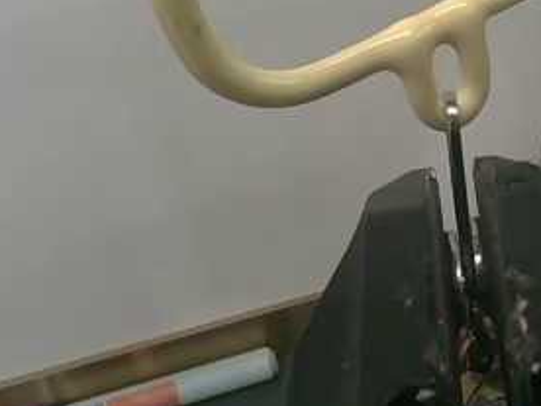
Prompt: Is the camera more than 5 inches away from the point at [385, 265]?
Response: No.

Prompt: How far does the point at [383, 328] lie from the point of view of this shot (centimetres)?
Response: 7.0 centimetres from the camera.

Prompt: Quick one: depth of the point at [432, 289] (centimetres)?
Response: 7.4 centimetres or so.

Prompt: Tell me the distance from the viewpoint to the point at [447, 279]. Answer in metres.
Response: 0.076 metres.

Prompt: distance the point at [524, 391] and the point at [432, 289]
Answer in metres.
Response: Around 0.014 metres, point to point.

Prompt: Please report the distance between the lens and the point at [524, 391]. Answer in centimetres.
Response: The camera is 6.4 centimetres from the point at [524, 391].

